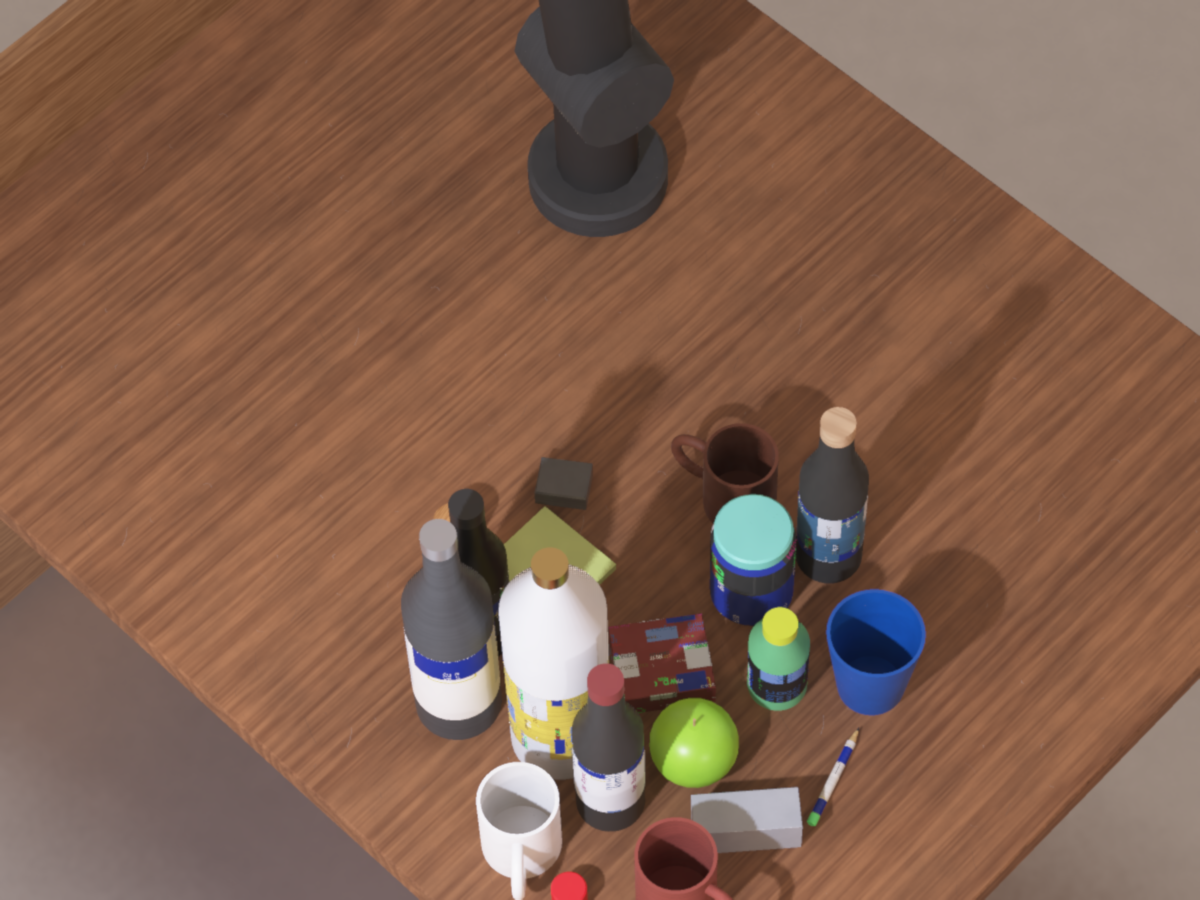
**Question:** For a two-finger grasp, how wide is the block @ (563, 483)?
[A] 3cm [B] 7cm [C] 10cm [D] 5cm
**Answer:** [D]

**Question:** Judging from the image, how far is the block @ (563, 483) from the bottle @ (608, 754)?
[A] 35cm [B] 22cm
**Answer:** [A]

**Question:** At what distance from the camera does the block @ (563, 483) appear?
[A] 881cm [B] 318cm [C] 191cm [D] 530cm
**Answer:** [B]

